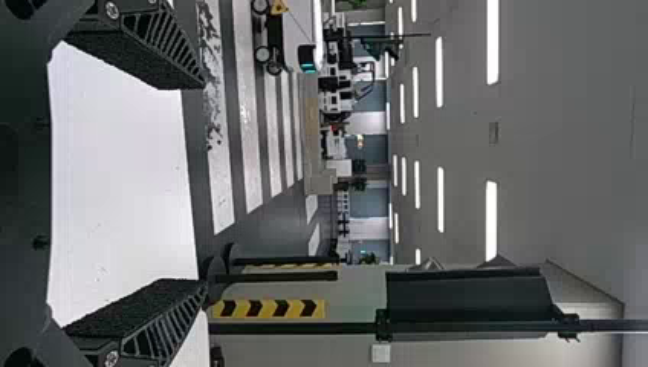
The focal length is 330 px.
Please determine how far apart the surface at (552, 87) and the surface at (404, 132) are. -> It's about 6959 millimetres.
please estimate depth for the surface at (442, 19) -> Its depth is about 5919 millimetres.
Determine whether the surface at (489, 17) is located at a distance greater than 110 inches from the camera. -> Yep
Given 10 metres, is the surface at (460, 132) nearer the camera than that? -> Yep
